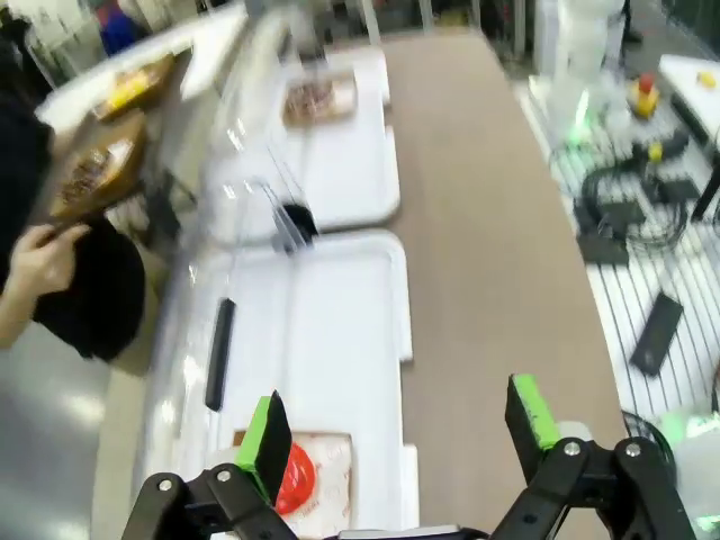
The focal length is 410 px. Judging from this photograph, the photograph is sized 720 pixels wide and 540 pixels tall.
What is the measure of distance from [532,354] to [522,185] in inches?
10.55

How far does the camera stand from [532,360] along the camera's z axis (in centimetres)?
44.6

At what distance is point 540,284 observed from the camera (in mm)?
492

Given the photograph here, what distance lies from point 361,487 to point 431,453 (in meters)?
0.085

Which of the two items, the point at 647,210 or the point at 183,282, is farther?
the point at 647,210

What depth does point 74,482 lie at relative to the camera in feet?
4.444

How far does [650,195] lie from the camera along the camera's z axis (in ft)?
2.200

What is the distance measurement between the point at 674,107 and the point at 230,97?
1.055 meters

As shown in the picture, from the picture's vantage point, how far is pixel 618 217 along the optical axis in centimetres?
65.6

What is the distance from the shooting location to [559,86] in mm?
763

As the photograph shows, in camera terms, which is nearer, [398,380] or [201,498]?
[201,498]

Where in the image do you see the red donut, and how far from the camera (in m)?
(298, 476), 0.395 m

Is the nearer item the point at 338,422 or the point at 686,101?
the point at 338,422

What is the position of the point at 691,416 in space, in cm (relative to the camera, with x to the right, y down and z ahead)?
(51.1, 21.7, 44.8)

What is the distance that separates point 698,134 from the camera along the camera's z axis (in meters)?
0.701

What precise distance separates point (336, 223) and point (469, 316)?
0.745 feet

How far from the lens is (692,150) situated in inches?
27.35

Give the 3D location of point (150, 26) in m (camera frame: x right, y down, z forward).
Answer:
(-2.020, -2.417, 3.072)
